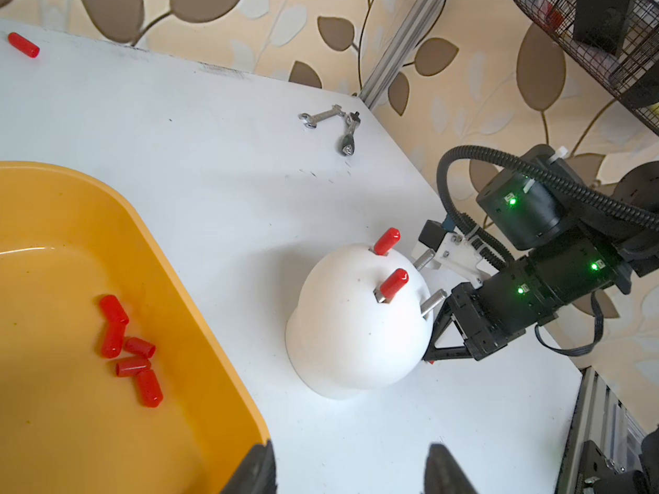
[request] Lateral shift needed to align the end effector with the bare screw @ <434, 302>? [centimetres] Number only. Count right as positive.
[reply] 6.3
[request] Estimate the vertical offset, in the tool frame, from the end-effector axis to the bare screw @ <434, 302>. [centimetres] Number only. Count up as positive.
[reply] -5.6
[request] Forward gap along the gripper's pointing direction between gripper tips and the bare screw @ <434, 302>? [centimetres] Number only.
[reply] 16.1
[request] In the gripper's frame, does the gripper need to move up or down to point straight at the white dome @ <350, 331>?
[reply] down
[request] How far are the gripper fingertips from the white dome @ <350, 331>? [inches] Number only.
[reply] 6.2
